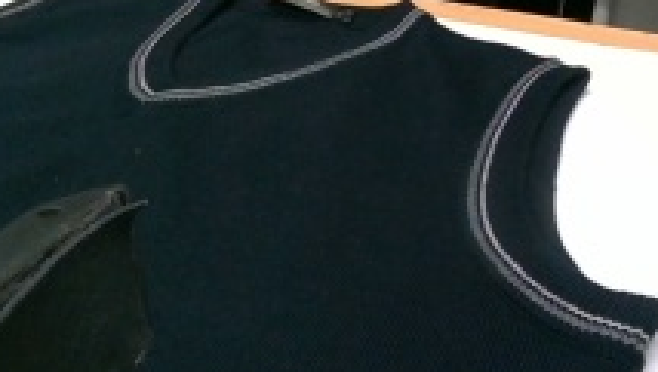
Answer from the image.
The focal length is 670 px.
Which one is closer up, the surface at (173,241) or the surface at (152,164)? surface at (173,241)
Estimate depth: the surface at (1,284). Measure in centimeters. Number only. 7.1
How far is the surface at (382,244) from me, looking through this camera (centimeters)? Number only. 23.1
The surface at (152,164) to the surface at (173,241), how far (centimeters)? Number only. 5.3
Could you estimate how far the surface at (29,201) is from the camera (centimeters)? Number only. 26.9
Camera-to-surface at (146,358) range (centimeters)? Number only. 19.5
